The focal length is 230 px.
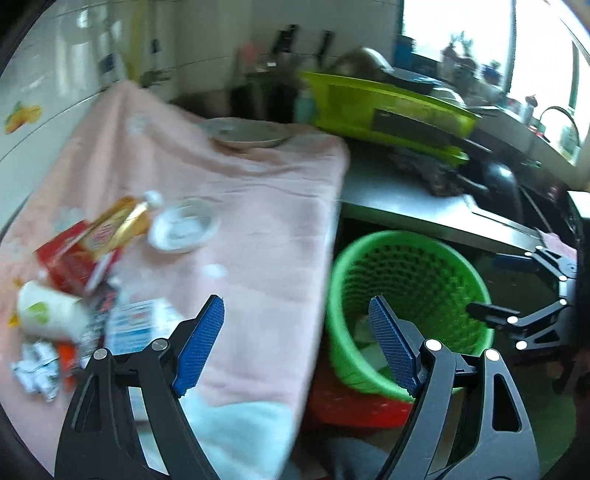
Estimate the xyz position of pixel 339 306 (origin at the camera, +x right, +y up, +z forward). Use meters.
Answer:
(0.051, -0.081, 0.262)

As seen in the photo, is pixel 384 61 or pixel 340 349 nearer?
pixel 340 349

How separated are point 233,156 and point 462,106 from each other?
1.761 feet

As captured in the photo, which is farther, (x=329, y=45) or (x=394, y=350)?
(x=329, y=45)

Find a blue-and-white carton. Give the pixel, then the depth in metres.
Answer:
[140, 325], 0.145 metres

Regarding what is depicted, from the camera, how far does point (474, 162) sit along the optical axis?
1.585 ft

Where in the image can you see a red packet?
[66, 258]

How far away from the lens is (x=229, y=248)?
0.262 m

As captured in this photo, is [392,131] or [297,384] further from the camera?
[392,131]

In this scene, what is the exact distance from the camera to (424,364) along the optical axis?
0.064 meters

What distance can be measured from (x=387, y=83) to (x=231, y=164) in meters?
0.364

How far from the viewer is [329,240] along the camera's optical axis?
27.7cm

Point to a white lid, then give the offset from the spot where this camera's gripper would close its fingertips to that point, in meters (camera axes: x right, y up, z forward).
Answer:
[183,229], offset (-0.155, 0.048, 0.154)

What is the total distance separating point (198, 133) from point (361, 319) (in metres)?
0.537

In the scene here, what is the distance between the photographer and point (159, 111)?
1.174 feet

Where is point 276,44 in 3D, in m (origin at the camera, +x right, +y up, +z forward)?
(-0.070, 0.661, 0.561)

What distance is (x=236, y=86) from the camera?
553 millimetres

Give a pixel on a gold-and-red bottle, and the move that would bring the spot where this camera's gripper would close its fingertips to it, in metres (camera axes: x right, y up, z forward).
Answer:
(122, 225), offset (-0.215, 0.051, 0.090)

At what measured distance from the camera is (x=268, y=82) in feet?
1.782

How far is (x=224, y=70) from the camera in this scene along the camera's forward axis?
0.499 m

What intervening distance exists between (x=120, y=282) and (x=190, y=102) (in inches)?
23.62

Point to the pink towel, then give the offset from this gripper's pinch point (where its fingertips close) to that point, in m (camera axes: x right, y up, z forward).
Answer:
[257,229], offset (-0.048, 0.047, 0.151)

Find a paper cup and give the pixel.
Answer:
[48, 314]
